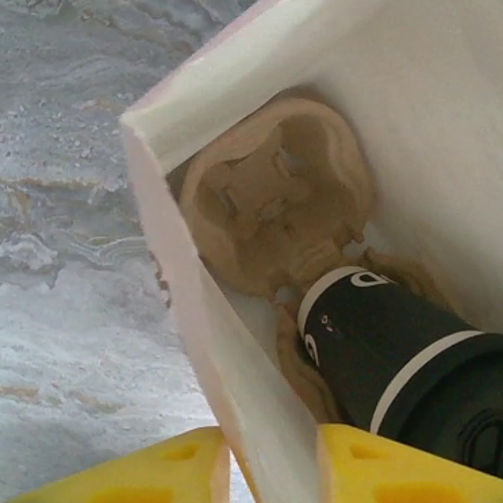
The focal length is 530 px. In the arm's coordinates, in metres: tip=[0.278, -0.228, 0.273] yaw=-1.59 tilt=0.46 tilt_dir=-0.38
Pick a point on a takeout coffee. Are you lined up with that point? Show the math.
Takeout coffee: pixel (419, 363)
Spot straight below the gripper: (204, 300)
Error right in the image ≈ 0.085 m
Error up in the image ≈ -0.013 m
Image right, in the arm's axes = (cos(yaw), sin(yaw)) = (cos(-1.59), sin(-1.59)) = (-0.019, -1.000)
Image up, in the arm's axes = (-sin(yaw), cos(yaw)) = (1.000, -0.019)
Move = error right × image right + error up × image up = 0.085 × (-0.019, -1.000) + (-0.013) × (1.000, -0.019) = (-0.015, -0.085) m
Goal = tip + move = (0.278, -0.228) + (-0.015, -0.085) = (0.263, -0.313) m
Length of the move = √((-0.015)² + (-0.085)²) = 0.086 m
Lined up (within 0.02 m)? 0.086 ≥ 0.02, so no
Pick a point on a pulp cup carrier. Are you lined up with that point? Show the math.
Pulp cup carrier: pixel (277, 200)
Spot straight below the gripper: (204, 300)
Error right in the image ≈ 0.044 m
Error up in the image ≈ 0.063 m
Image right, in the arm's axes = (cos(yaw), sin(yaw)) = (cos(-1.59), sin(-1.59)) = (-0.019, -1.000)
Image up, in the arm's axes = (-sin(yaw), cos(yaw)) = (1.000, -0.019)
Move = error right × image right + error up × image up = 0.044 × (-0.019, -1.000) + 0.063 × (1.000, -0.019) = (0.062, -0.045) m
Goal = tip + move = (0.278, -0.228) + (0.062, -0.045) = (0.340, -0.273) m
Length of the move = √(0.062² + (-0.045)²) = 0.077 m
Lined up (within 0.02 m)? 0.077 ≥ 0.02, so no
